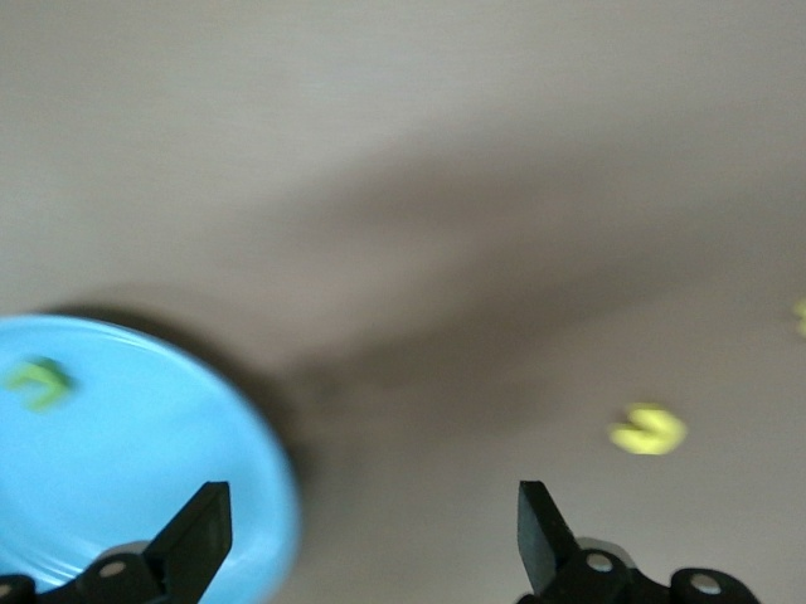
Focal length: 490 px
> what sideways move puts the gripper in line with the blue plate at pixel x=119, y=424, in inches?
Left by 5.3 inches.
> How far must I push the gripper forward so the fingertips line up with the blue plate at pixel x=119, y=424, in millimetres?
78 millimetres.
